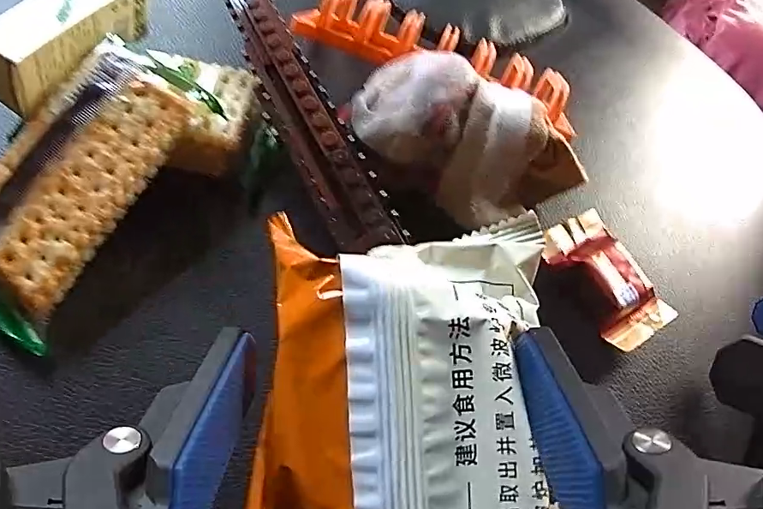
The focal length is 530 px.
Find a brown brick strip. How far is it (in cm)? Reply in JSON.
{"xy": [308, 112], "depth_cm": 18.1}
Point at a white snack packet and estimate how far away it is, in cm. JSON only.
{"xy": [454, 421], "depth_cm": 9.2}
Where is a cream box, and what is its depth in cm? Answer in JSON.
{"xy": [64, 31], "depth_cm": 15.7}
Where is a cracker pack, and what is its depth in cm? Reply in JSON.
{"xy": [68, 206], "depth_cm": 14.4}
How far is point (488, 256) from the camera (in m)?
0.123
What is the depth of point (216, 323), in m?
0.161
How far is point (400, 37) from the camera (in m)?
0.225
